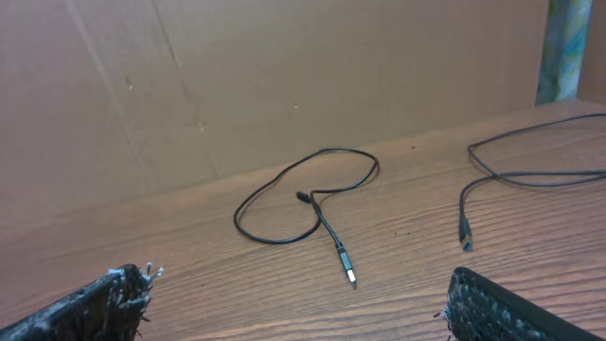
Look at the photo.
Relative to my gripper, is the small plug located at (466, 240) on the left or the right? The answer is right.
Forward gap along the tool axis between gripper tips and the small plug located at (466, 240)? 0.201 metres.
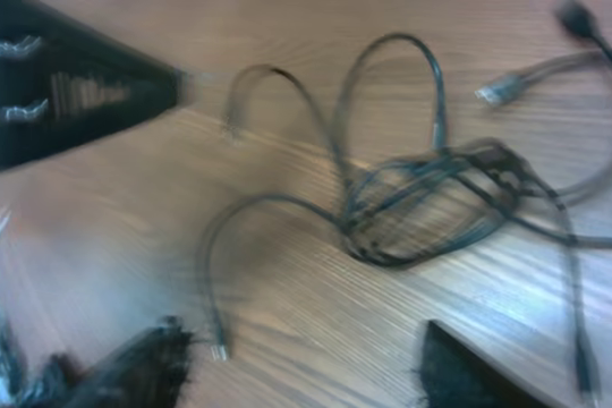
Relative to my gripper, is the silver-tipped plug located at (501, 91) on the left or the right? The answer is right.
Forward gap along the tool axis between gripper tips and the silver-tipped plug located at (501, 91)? 0.234 metres.
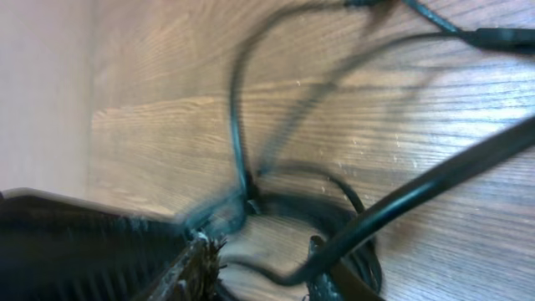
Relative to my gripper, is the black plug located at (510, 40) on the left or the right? The answer is right.
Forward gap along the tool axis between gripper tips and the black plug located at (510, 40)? 0.087 metres.
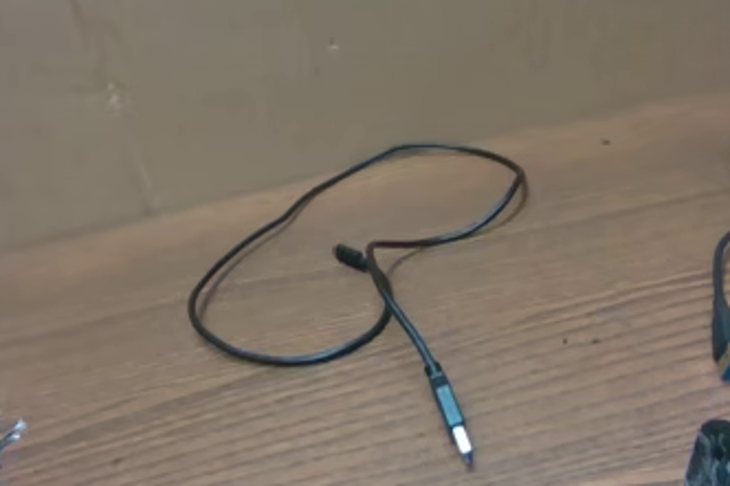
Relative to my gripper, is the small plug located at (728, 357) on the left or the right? The answer is right.
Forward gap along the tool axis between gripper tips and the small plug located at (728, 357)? 0.201 metres.
